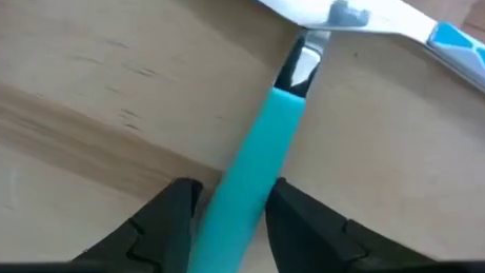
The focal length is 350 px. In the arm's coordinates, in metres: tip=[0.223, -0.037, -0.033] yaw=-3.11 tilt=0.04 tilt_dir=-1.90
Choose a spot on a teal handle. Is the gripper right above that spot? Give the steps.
Teal handle: at (244, 196)
Going straight down, the gripper lands at: (235, 196)
Gap right in the image ≈ 0.000 m
Gap up in the image ≈ 0.009 m
Image right, in the arm's axes = (cos(yaw), sin(yaw)) = (cos(-3.11), sin(-3.11)) = (-1.000, -0.032)
Image up, in the arm's axes = (-sin(yaw), cos(yaw)) = (0.032, -1.000)
Move = gap right · image right + gap up · image up = 0.000 · (-1.000, -0.032) + 0.009 · (0.032, -1.000) = (0.000, -0.009) m
Target = tip + move = (0.223, -0.037) + (0.000, -0.009) = (0.223, -0.046) m
Distance to move = √(0.000² + (-0.009)²) = 0.009 m
Lined up (within 0.02 m)? 0.009 < 0.02, so yes
